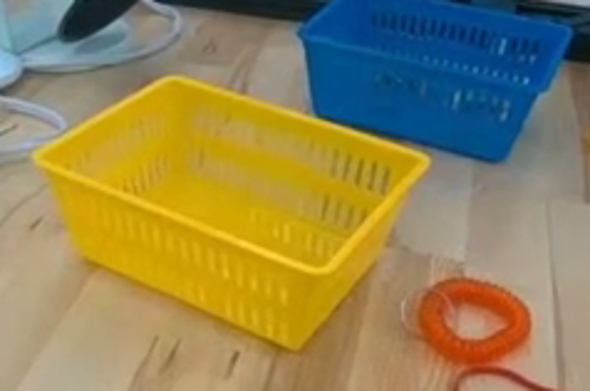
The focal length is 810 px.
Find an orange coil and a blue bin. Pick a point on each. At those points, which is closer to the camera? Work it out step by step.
Orange coil: at (464, 290), depth ≈ 38.7 cm
Blue bin: at (432, 68), depth ≈ 46.6 cm
Comparison: 38.7 < 46.6
Answer: orange coil
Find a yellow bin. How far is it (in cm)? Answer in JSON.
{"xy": [229, 196], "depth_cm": 44.0}
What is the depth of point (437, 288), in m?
0.388
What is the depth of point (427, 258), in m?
0.413
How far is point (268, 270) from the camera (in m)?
0.321
